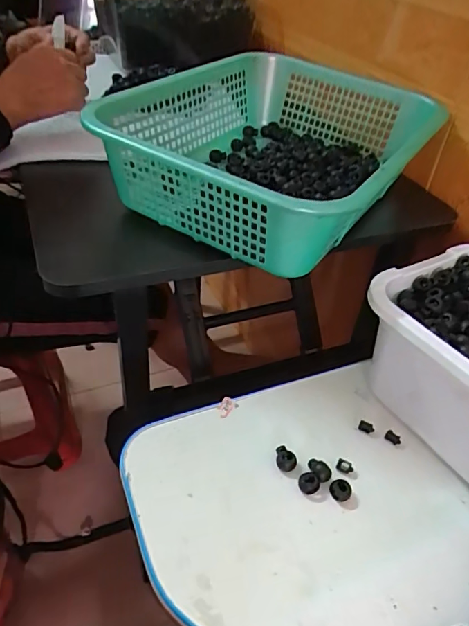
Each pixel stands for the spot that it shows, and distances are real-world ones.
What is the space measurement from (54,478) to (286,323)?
2.436 ft

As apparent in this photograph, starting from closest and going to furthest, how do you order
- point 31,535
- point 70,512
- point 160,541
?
point 160,541 < point 31,535 < point 70,512

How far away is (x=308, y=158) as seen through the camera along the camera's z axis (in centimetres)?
60.5

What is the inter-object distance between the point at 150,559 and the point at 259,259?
27.0 centimetres

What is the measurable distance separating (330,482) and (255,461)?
67 millimetres

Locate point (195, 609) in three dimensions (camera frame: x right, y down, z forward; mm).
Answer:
(-27, 206, 335)

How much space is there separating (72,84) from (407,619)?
0.682 meters

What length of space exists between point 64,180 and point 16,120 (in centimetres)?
10.5

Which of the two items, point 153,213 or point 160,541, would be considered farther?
point 153,213

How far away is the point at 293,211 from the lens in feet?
1.264

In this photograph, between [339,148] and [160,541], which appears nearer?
[160,541]

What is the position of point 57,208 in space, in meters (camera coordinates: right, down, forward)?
(-0.257, -0.152, 0.701)

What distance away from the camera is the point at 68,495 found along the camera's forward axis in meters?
1.167

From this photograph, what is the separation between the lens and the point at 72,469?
3.952 ft

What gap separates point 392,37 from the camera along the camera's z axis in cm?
109.3

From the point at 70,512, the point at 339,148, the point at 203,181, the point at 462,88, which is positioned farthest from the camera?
the point at 70,512

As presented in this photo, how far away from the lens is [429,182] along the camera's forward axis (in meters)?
0.653

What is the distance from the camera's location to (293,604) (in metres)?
0.344

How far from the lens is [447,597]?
13.54 inches

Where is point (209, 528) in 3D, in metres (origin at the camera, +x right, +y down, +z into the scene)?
(-0.019, 0.170, 0.381)

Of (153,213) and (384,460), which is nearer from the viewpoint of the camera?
(384,460)

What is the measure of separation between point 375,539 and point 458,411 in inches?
5.70

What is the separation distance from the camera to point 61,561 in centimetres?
96.2
